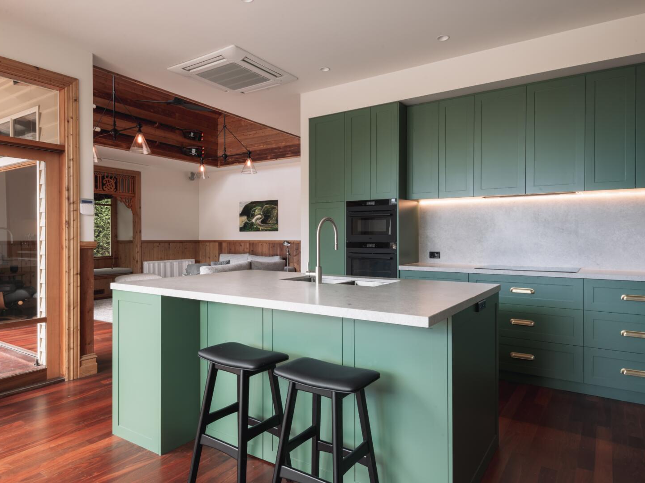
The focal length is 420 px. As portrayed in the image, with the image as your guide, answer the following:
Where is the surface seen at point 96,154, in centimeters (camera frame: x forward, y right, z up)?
(611, -334, 128)

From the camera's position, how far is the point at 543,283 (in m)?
3.28

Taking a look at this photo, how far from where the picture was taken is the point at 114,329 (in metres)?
2.50

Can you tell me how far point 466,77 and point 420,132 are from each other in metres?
0.64

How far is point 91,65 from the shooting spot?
141 inches

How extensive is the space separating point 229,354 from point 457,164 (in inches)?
114

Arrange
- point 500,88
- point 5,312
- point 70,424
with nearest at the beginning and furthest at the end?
1. point 70,424
2. point 5,312
3. point 500,88

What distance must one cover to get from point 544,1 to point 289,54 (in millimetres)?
1948

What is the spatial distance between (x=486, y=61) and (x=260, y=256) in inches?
240

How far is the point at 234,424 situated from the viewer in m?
2.25

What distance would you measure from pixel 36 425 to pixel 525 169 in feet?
13.4

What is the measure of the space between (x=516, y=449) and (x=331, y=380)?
1.44 metres

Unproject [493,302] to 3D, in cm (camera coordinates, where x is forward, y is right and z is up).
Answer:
(222, 90, -32)

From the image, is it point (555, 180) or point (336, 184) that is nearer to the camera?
point (555, 180)

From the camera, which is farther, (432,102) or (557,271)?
(432,102)

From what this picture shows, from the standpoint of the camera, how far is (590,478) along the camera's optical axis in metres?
2.05

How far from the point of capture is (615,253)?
350 cm

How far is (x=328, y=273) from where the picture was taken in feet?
14.6

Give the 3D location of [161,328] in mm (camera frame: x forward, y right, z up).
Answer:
(2228, -862, -470)

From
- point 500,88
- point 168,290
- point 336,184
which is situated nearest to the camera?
point 168,290

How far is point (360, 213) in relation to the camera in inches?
168

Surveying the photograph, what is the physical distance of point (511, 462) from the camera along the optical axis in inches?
86.3

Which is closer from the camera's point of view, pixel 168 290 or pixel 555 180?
pixel 168 290
